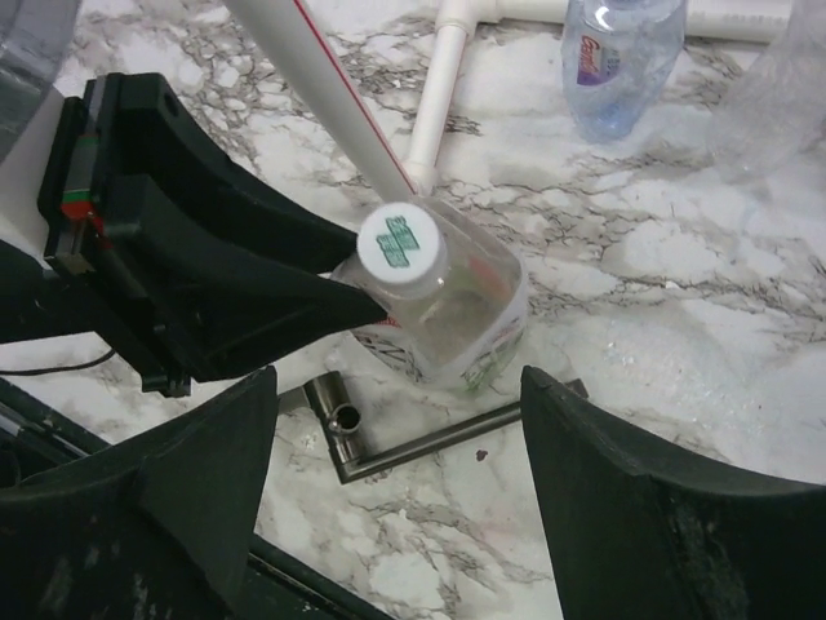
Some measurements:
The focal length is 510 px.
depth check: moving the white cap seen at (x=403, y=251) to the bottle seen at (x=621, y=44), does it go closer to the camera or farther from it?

farther

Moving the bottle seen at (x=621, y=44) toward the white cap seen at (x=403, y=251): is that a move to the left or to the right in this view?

left

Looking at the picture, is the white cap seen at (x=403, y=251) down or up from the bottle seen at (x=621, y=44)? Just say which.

down

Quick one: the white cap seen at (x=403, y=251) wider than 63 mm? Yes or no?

No.

